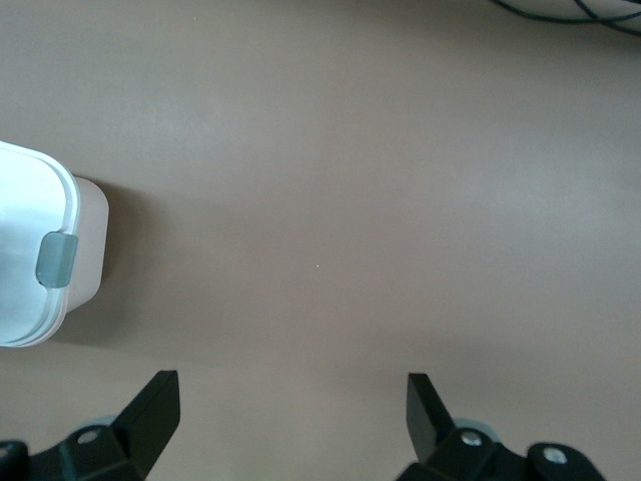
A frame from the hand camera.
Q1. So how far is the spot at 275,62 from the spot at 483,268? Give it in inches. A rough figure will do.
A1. 18 inches

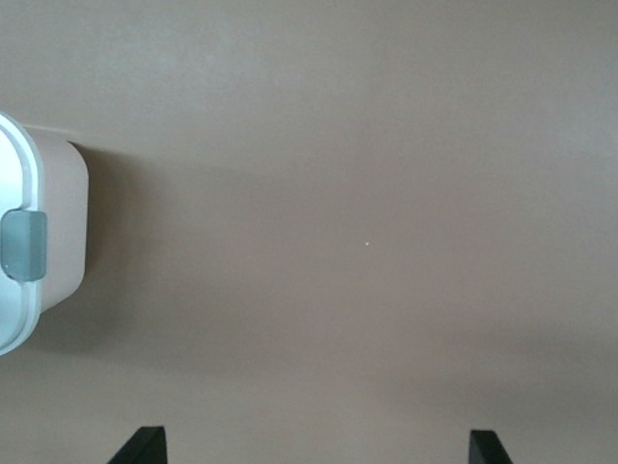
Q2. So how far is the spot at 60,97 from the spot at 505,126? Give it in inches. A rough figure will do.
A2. 20 inches

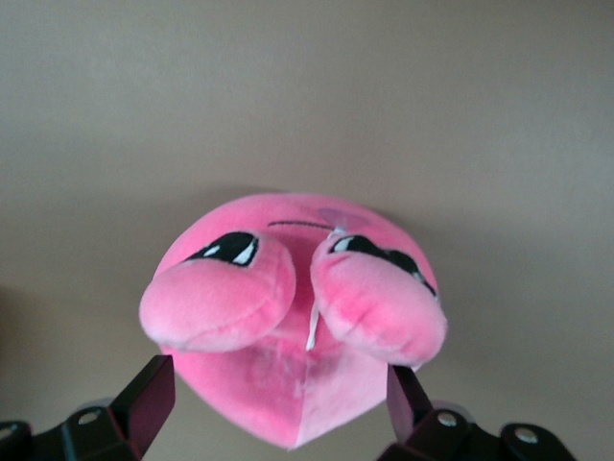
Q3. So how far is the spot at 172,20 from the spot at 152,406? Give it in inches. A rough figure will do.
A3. 10 inches

